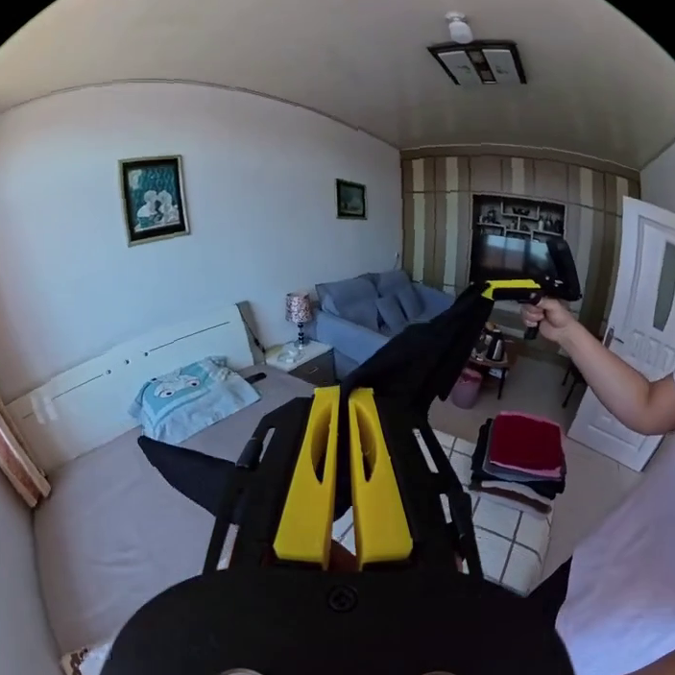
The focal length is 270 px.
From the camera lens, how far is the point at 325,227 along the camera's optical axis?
3.005 metres

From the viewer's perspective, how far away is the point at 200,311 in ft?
6.806

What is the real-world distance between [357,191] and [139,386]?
128.26 inches

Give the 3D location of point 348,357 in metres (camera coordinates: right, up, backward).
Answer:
(0.107, -0.200, -2.705)

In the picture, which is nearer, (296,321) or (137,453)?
(137,453)

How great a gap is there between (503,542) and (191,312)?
97.86 inches

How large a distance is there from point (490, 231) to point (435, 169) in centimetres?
127.4

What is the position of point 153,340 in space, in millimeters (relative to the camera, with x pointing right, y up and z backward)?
(-1385, 33, -1767)

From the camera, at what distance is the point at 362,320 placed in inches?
120.65

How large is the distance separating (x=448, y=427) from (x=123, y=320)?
2.844 meters

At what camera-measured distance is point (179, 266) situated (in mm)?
1886

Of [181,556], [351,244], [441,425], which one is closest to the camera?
[181,556]

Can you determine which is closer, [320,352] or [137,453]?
[137,453]

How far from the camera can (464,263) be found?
3.951 m

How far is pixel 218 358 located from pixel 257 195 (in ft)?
5.002

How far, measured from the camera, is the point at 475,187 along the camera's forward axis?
3.494 metres

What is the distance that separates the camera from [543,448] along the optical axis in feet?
2.931

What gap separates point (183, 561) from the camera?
746 mm

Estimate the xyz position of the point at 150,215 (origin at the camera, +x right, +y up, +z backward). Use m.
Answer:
(-1.351, 0.970, -1.634)

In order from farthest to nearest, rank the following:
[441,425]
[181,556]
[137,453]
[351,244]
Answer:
1. [351,244]
2. [441,425]
3. [137,453]
4. [181,556]

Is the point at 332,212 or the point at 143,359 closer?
the point at 143,359

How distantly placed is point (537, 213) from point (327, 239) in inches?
127.77

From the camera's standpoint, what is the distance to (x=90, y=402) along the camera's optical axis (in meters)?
1.379
